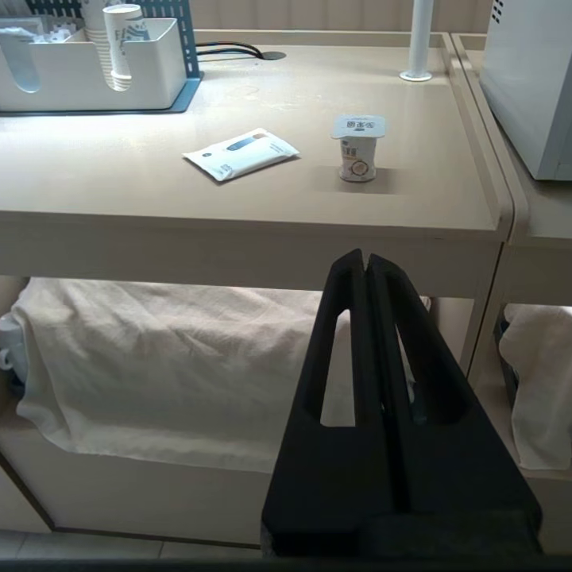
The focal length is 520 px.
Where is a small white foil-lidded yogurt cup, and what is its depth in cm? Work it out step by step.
Pixel: (357, 129)
Edge pixels: (358, 115), (358, 181)
Size in pixels = 181 - 115 = 66 px
Physical size ≈ 7.8 cm
Distance = focal length · physical size / size in pixels = 520 · 7.8 / 66 = 61.5 cm
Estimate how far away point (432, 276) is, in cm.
60.2
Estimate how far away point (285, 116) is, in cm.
79.2
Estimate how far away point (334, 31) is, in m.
1.078
